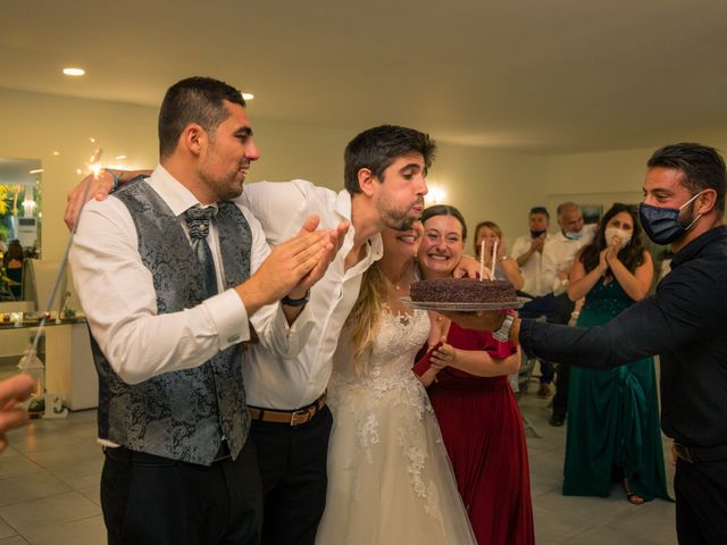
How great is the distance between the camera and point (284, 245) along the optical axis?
1.42 meters

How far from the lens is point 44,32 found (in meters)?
5.48

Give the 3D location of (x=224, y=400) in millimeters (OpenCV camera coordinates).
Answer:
(-337, 309, 1617)

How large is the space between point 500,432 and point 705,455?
2.68 ft

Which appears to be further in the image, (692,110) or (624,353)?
(692,110)

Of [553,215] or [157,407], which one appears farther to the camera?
[553,215]

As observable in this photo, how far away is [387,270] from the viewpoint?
268 centimetres

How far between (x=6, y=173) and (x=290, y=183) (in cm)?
686

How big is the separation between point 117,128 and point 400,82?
374 centimetres

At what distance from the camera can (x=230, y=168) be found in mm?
1709

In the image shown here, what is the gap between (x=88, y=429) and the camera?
18.0 feet

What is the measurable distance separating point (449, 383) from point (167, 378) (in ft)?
4.68

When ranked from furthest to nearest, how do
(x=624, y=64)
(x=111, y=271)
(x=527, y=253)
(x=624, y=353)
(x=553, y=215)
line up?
(x=553, y=215) → (x=527, y=253) → (x=624, y=64) → (x=624, y=353) → (x=111, y=271)

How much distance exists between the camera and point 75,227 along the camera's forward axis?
157 cm

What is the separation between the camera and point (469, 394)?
2703 millimetres

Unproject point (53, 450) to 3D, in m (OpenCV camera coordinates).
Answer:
(-2.31, 1.33, 4.99)

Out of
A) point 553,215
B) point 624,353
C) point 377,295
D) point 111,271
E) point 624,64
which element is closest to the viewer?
point 111,271

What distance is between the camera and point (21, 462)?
4.72 m

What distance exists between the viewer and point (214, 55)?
20.0ft

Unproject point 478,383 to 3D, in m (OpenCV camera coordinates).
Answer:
(0.47, 0.45, 2.70)

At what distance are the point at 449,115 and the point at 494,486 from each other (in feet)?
24.2

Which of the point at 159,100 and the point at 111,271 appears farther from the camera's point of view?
the point at 159,100

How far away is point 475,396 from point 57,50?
17.2 ft
